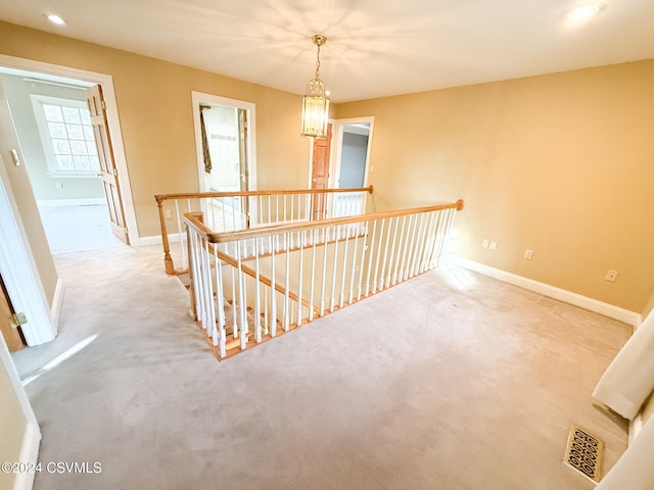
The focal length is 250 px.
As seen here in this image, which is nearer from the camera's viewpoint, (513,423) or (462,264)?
(513,423)

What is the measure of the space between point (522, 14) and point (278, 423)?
3.08m

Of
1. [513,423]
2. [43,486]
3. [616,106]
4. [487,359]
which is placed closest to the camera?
[43,486]

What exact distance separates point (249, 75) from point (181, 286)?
10.1 feet

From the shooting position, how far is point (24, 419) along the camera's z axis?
113 cm

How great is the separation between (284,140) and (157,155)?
2.05 m

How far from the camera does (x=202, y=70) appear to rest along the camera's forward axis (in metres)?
3.54

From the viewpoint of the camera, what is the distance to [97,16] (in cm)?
223

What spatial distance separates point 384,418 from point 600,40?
326cm

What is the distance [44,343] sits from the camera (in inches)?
70.5

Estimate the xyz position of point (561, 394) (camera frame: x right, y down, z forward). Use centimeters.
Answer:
(154, 99, 166)

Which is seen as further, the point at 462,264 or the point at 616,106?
the point at 462,264

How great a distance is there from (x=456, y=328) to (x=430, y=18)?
8.29 feet

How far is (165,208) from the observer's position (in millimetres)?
3643

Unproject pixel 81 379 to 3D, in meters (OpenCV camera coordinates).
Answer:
(-1.49, 0.82, 1.53)

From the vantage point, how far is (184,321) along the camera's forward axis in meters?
2.10

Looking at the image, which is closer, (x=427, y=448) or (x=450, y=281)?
(x=427, y=448)

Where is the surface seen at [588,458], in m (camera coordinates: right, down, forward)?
(1.33, 1.09, 1.28)

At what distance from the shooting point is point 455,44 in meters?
2.29

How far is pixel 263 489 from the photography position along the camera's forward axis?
1.08 m

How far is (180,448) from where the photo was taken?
121 cm

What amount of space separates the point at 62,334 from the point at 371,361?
2301 millimetres

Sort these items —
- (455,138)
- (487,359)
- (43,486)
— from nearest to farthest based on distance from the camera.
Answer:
(43,486) < (487,359) < (455,138)
